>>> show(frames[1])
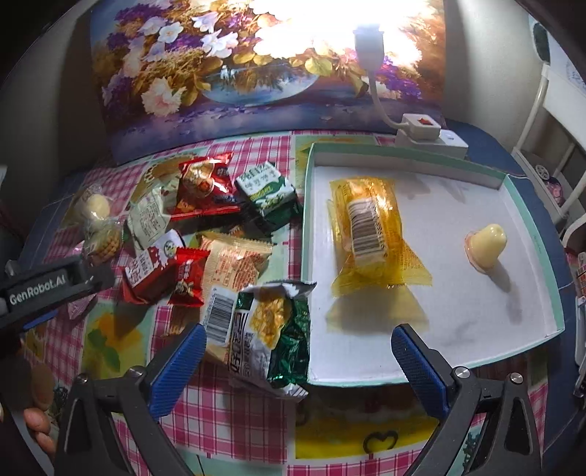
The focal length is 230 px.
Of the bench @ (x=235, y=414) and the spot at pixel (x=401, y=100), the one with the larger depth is the spot at pixel (x=401, y=100).
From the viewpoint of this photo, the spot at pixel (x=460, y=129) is 12.3 inches away.
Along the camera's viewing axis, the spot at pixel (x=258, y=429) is 5.0 inches out.
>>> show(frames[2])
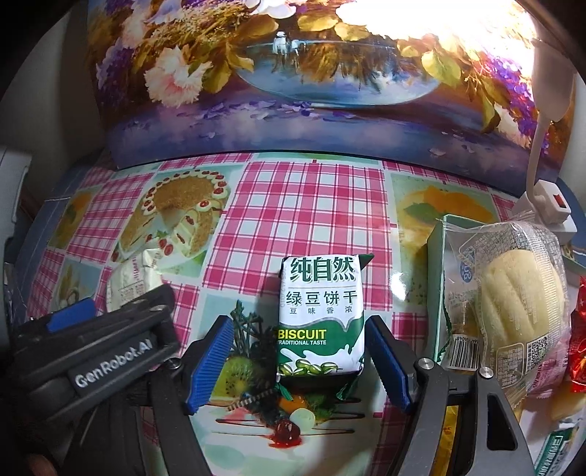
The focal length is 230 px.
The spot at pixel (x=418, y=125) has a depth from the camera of 5.9 inches.
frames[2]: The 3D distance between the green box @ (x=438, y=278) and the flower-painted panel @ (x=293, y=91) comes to 7.0 inches.
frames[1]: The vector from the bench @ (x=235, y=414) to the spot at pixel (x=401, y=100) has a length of 16.4 inches.
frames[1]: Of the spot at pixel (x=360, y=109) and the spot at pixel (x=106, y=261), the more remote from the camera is the spot at pixel (x=360, y=109).
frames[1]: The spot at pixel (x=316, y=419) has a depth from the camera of 5.1 inches.
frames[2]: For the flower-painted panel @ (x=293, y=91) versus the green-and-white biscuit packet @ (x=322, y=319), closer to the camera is the green-and-white biscuit packet.
